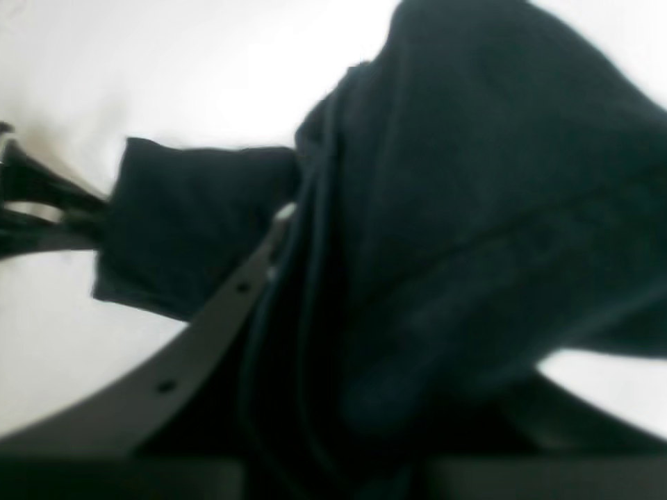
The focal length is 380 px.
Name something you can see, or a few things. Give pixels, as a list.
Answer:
- cloth (483, 207)

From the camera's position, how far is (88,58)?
0.40 metres

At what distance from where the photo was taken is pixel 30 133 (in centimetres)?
40.1

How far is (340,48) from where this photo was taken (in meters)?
0.32

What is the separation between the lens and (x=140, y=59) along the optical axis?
384 mm

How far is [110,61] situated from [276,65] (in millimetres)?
189

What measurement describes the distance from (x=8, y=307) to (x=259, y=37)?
34.2cm

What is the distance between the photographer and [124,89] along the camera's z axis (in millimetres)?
381

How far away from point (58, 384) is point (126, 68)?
305mm

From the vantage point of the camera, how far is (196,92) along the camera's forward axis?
14.07 inches

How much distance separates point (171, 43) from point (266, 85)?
123mm

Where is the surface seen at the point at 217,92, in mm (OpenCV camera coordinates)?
(-107, -145, 351)

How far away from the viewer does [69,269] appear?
0.35 metres

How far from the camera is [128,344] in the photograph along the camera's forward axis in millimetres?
310

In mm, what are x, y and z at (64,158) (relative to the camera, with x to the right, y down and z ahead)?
(-265, -90, 378)
